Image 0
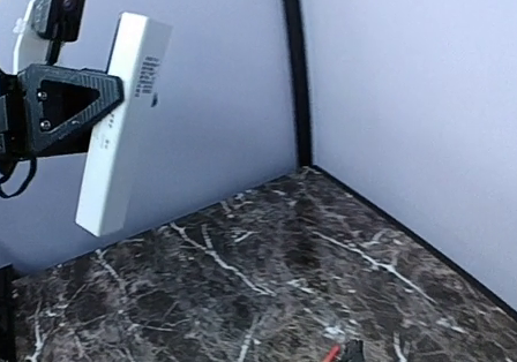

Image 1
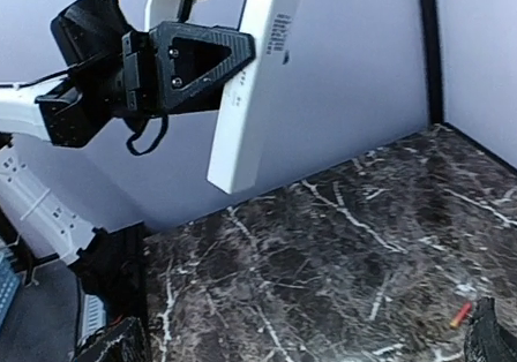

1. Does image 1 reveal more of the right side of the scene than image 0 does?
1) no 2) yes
1)
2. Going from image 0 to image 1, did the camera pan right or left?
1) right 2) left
2)
